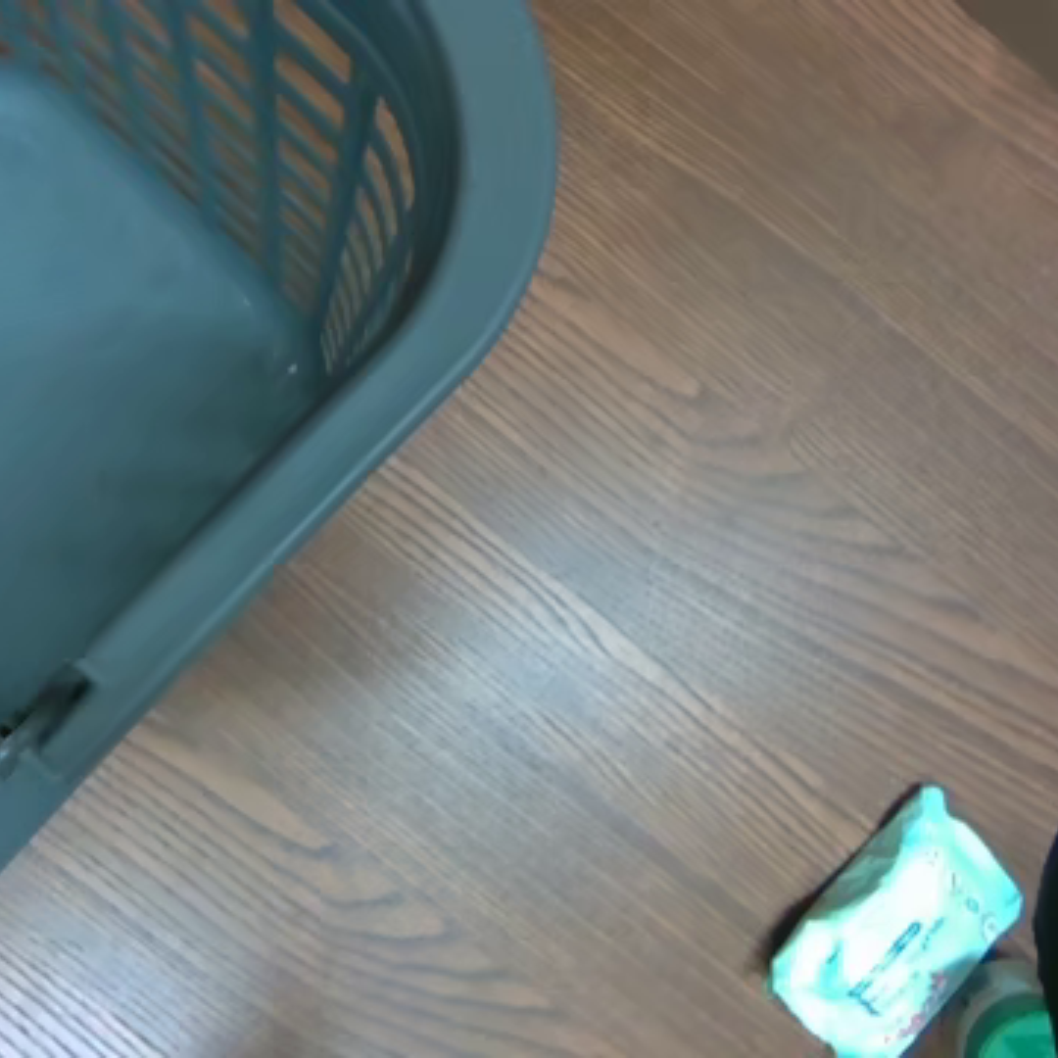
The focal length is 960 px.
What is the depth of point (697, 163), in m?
0.484
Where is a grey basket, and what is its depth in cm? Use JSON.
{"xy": [22, 277], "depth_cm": 43.6}
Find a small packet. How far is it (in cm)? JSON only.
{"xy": [903, 927], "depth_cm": 44.8}
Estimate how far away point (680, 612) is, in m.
0.471
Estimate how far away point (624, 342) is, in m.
0.475
